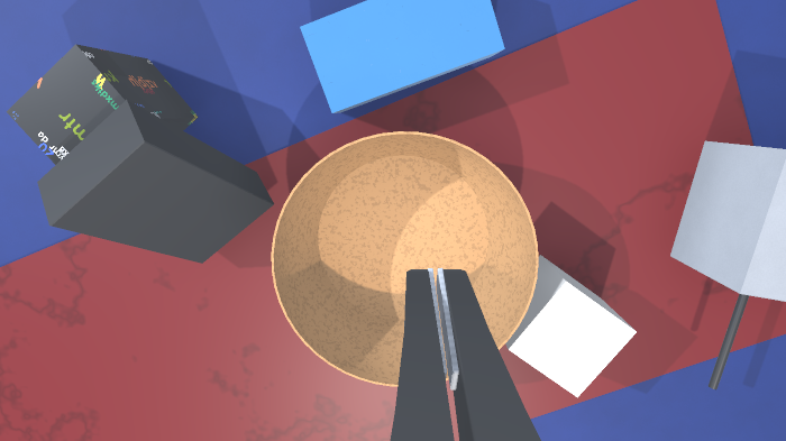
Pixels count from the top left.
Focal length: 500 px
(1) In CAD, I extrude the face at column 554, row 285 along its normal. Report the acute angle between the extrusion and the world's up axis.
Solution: 89°
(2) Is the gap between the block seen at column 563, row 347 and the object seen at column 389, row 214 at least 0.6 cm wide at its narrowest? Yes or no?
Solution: yes
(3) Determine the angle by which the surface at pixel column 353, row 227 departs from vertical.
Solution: 90°
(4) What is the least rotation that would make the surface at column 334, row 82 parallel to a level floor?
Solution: 0°
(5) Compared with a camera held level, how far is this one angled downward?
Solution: 77°
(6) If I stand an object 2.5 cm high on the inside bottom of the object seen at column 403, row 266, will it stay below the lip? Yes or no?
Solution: yes
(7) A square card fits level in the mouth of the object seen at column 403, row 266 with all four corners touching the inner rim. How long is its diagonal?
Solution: 13.7 cm
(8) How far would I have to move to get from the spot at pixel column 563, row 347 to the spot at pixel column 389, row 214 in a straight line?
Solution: 12.5 cm
